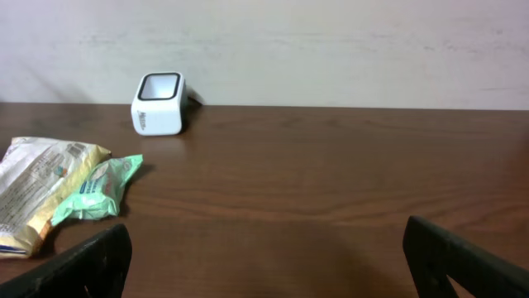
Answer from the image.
Prompt: Which is farther from the fingertips of the gripper in this image, the white barcode scanner or the yellow snack bag at x=46, y=165?
Response: white barcode scanner

Prompt: Considering only straight-line distance, is the green packet within 10 centimetres of the gripper's fingertips? True or false?
Response: false

